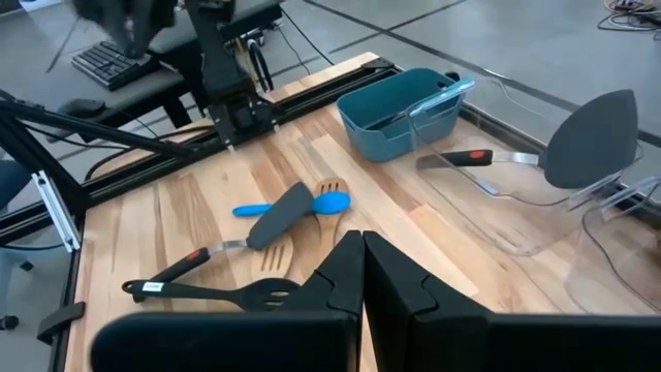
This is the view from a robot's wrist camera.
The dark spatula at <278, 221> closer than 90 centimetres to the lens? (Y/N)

Y.

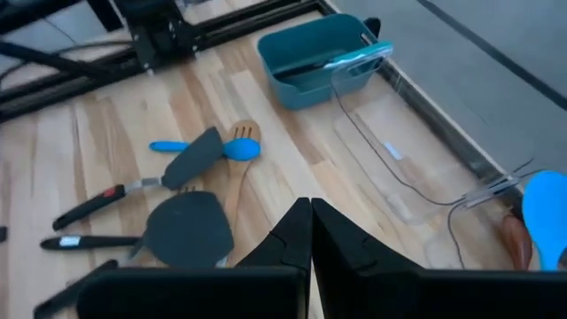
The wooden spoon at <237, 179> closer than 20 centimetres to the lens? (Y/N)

N.

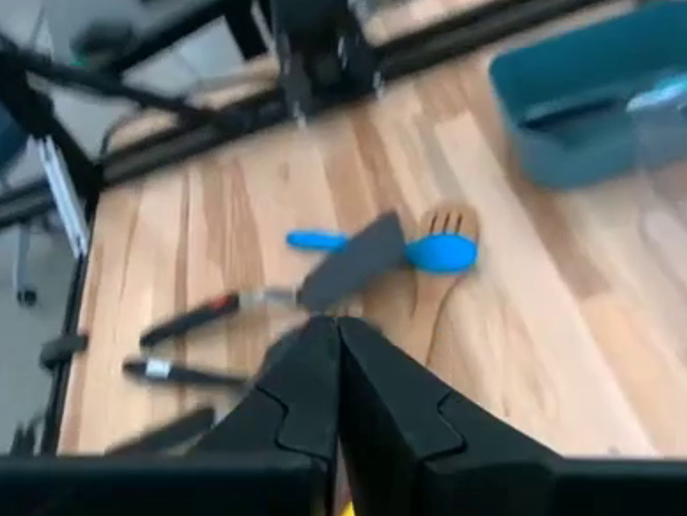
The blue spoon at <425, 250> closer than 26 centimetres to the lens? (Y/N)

N.

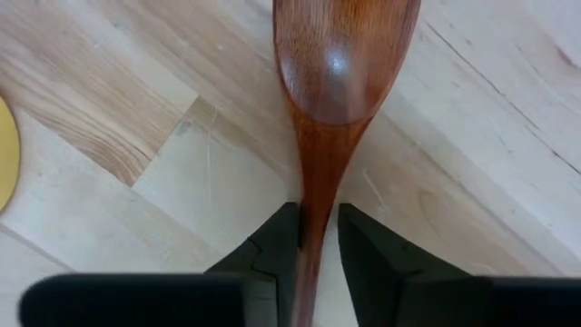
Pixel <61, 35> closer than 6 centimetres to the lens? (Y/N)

N.

